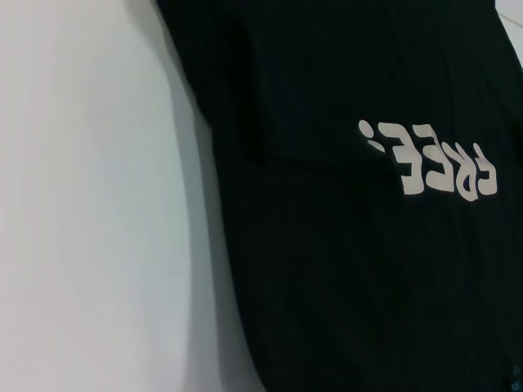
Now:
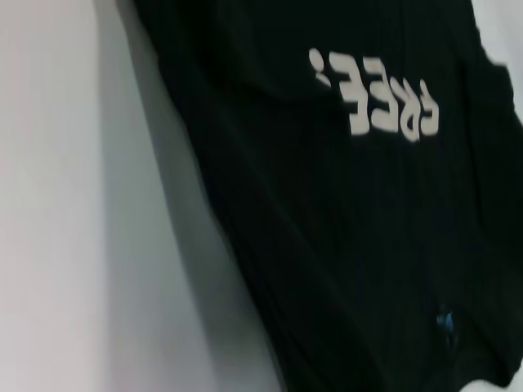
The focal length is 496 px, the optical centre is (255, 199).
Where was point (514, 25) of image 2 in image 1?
out of view
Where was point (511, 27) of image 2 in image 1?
out of view
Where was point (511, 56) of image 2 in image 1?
out of view
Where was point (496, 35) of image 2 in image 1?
out of view
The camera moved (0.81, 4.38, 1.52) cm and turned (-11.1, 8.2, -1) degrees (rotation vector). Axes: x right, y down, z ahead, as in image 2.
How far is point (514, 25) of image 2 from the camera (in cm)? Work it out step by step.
Match in image 1: out of view, so can't triangulate
Estimated depth: about 72.0 cm
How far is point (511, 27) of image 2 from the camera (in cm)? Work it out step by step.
Match in image 1: out of view, so can't triangulate
Estimated depth: about 70.5 cm
